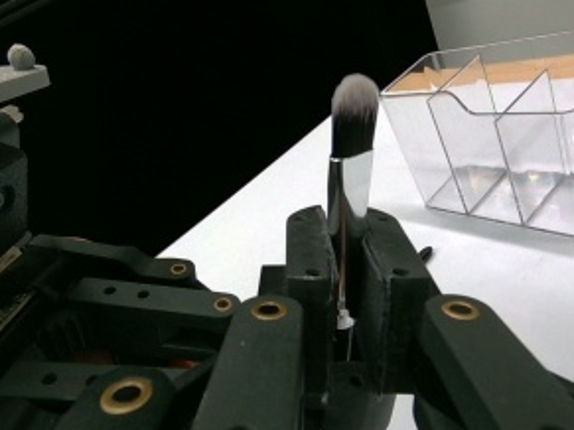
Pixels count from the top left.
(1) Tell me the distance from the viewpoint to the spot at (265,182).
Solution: 53.2 centimeters
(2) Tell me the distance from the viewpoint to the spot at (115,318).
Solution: 12.4 centimeters
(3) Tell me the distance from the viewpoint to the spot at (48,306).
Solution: 12.2 centimeters
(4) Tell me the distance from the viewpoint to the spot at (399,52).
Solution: 141.2 centimeters
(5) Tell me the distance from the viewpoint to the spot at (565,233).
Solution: 24.8 centimeters
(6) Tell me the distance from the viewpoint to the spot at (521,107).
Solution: 25.8 centimeters
